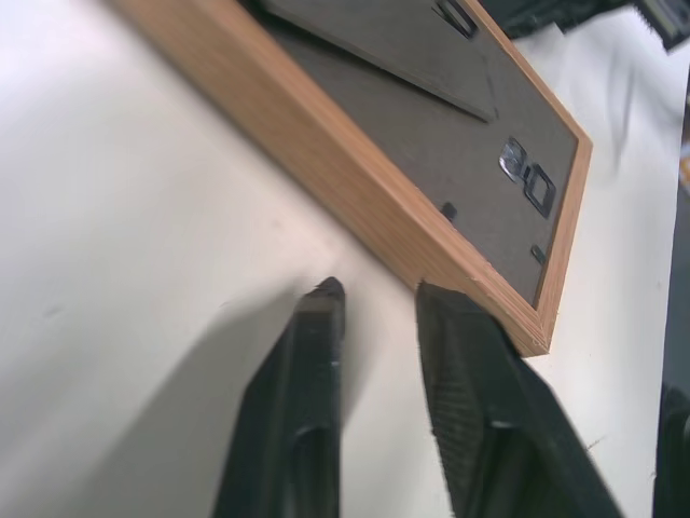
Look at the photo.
distance camera to point (418, 254): 11.5 centimetres
point (298, 182)/point (233, 440) farther from lens: Point (298, 182)
lens-to-point (441, 69) distance: 14.3 centimetres
point (418, 173) depth estimate: 11.9 centimetres
measured depth of point (101, 392): 7.9 centimetres
